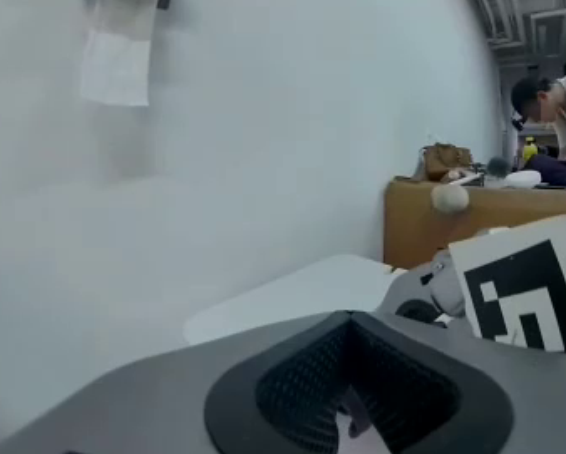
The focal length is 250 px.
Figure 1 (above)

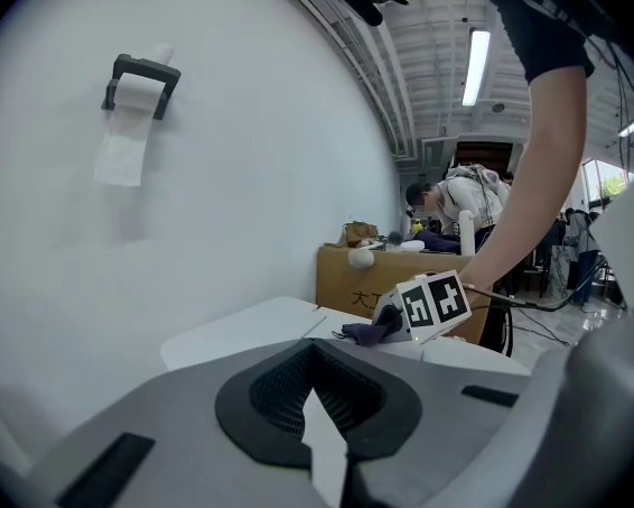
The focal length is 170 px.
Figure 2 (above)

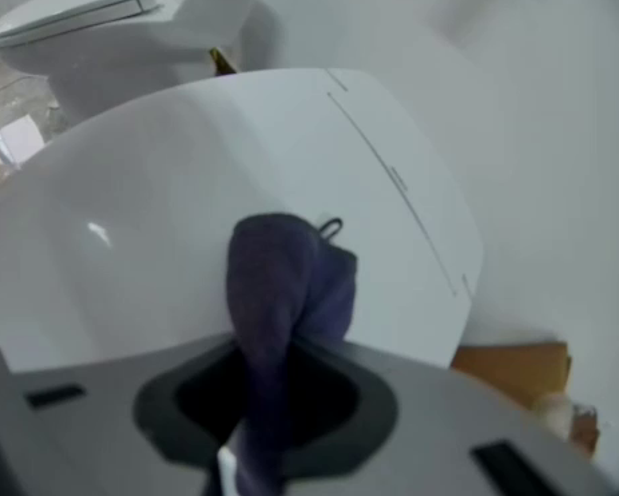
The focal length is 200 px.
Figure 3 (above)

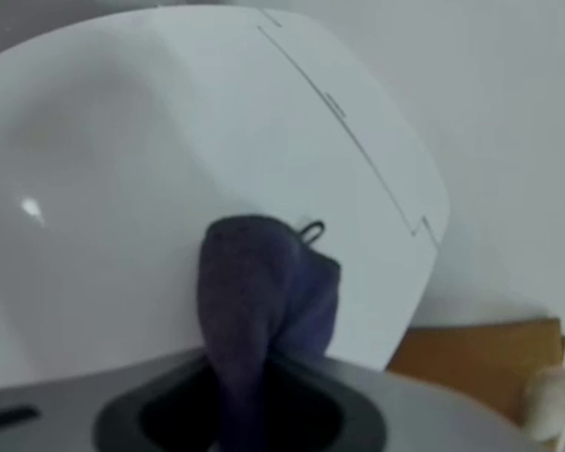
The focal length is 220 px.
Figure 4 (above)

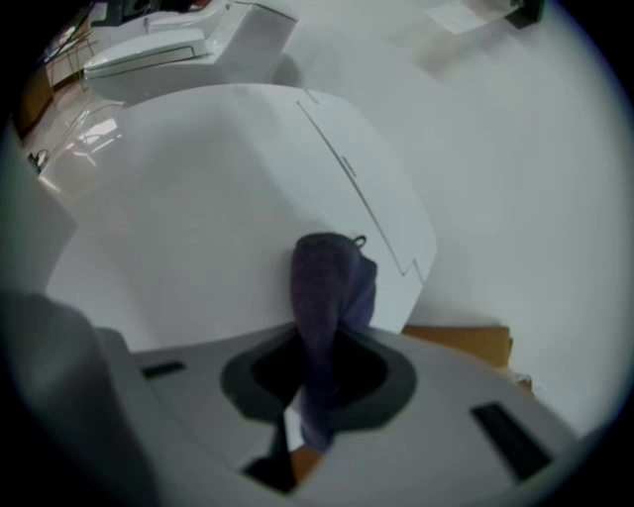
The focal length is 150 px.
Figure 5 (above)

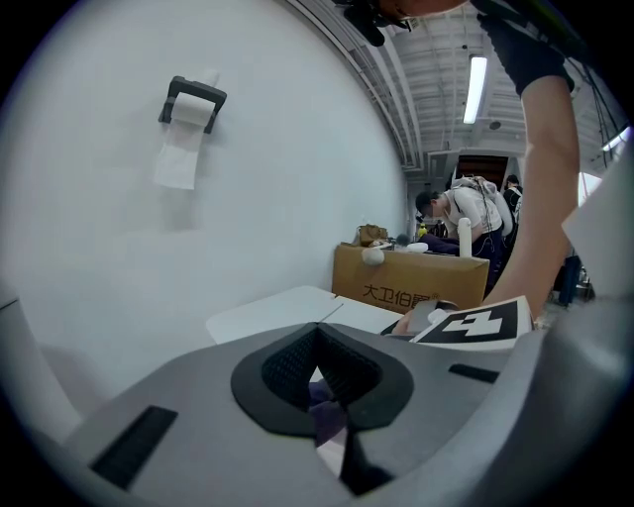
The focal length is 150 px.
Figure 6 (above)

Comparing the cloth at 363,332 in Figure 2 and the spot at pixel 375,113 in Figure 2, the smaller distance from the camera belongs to the cloth at 363,332 in Figure 2.
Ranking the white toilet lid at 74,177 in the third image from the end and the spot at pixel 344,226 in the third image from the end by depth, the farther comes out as the spot at pixel 344,226 in the third image from the end.
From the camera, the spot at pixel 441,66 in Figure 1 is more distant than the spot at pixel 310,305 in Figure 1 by 26.9 inches.
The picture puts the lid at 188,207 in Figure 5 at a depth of 3.4 inches.
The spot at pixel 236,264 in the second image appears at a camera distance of 20.4 inches.
